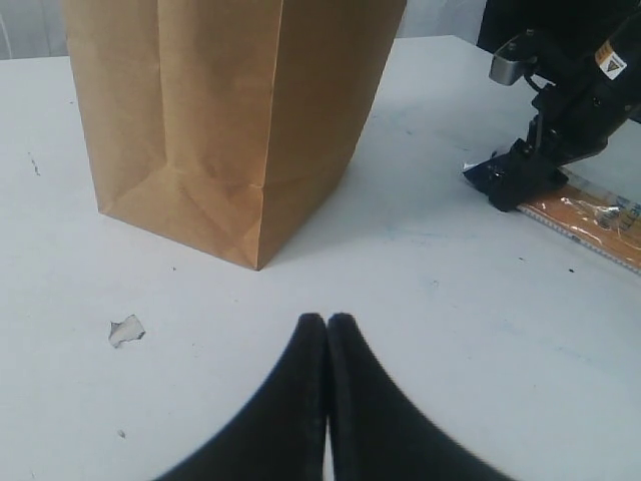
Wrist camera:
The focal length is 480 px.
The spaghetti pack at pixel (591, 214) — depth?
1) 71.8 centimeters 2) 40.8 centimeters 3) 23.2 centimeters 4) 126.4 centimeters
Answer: 2
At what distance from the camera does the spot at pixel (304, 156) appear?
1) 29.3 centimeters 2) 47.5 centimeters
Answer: 1
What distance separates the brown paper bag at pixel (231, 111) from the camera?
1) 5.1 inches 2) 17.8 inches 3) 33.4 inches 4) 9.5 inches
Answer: 4
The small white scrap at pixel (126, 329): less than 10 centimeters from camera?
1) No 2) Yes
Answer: 1
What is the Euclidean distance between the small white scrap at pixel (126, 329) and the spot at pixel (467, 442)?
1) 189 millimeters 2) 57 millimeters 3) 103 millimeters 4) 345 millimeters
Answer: 1
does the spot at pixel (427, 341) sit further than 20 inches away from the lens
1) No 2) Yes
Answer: 1
